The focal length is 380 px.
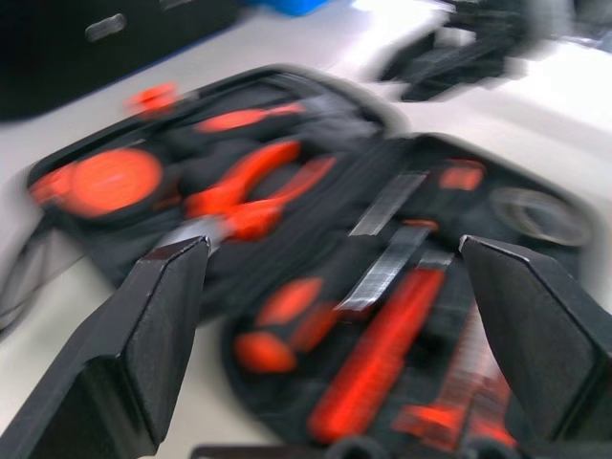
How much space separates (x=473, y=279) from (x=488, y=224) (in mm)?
163

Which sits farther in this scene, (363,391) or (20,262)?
(20,262)

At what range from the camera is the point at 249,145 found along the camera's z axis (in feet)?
0.848

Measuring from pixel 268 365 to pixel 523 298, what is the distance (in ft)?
0.376

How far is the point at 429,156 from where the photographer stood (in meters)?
0.293

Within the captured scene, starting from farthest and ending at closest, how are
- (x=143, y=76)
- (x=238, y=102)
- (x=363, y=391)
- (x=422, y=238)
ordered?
(x=143, y=76)
(x=238, y=102)
(x=422, y=238)
(x=363, y=391)

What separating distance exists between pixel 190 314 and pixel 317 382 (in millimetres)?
94

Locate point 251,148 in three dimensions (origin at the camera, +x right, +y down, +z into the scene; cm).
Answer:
(-3.7, -5.7, 25.7)

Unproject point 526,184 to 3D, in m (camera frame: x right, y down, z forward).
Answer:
(0.162, -0.035, 0.273)

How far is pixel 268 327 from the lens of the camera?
16.9cm

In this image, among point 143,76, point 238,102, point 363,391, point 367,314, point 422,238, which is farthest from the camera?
point 143,76

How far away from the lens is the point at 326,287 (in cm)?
18.9

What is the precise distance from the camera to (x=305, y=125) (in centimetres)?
28.8

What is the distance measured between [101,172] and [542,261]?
0.702ft

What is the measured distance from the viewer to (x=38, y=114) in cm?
28.9

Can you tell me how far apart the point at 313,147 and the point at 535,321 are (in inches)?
8.61

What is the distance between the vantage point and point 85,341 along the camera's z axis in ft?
0.200

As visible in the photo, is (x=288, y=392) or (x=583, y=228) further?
(x=583, y=228)

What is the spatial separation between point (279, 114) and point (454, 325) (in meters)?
0.194

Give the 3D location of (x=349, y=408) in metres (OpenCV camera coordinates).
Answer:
(0.018, 0.071, 0.150)

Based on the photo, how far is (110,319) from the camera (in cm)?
6.4

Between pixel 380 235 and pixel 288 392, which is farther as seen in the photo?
pixel 380 235

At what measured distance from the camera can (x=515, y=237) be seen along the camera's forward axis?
0.787ft
